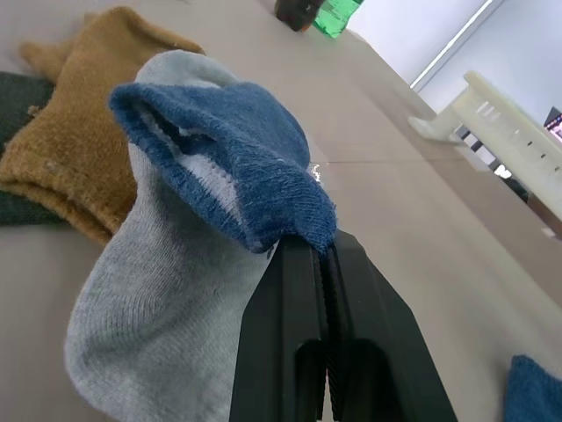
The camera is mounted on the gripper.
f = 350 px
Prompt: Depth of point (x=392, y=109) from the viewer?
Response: 52.9 cm

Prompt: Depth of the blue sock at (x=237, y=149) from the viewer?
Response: 8.9 cm

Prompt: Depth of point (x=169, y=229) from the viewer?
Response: 11.1 cm

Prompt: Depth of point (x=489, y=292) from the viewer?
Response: 28.9 cm

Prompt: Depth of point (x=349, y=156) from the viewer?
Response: 32.2 cm

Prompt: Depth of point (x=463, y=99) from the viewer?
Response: 41.4 cm

